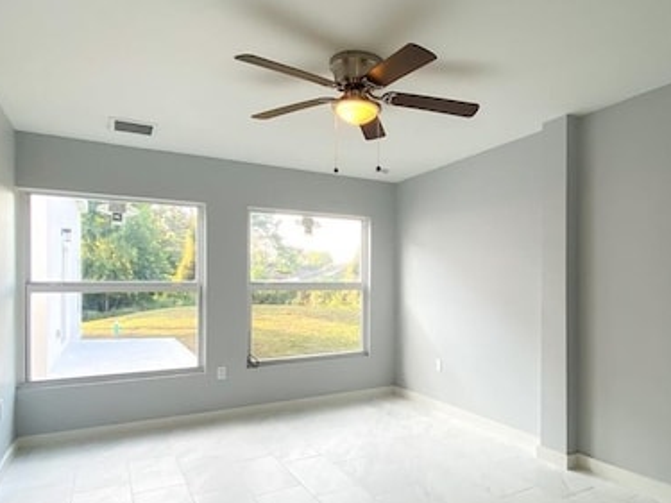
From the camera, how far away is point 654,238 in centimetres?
261

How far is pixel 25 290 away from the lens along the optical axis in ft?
13.4

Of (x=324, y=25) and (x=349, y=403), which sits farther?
(x=349, y=403)

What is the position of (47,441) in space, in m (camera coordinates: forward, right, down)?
(3.96, -2.23, 1.53)

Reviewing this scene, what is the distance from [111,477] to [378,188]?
12.0 feet

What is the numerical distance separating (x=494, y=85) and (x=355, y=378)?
347 centimetres

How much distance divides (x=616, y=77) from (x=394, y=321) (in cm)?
346

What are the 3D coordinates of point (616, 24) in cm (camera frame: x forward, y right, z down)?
(205, 132, -105)

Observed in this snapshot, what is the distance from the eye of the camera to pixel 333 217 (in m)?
5.23

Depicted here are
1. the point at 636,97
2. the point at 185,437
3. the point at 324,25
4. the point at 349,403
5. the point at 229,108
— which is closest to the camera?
the point at 324,25

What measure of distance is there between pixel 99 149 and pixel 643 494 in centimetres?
487

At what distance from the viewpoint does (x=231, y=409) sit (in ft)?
15.0

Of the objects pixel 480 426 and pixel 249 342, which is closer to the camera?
pixel 480 426

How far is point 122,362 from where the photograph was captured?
4.37 metres

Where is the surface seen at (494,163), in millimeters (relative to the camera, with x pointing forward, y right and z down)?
(3992, 1447, -766)

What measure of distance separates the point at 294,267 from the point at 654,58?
144 inches

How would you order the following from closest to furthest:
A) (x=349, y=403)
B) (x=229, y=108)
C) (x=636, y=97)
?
(x=636, y=97), (x=229, y=108), (x=349, y=403)

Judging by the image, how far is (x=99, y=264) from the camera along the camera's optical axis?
4339 millimetres

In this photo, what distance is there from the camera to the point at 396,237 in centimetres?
539

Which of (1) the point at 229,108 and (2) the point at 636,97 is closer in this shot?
(2) the point at 636,97

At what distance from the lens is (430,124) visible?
3462mm

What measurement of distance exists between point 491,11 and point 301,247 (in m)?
3.40

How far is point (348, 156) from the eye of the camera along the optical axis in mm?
4420
